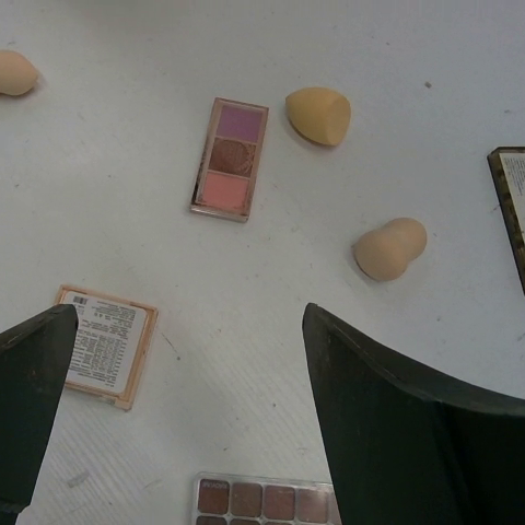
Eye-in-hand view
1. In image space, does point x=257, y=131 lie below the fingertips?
no
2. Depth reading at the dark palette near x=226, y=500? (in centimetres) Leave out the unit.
26.6
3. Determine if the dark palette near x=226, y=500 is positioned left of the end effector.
no
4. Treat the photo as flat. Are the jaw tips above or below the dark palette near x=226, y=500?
above
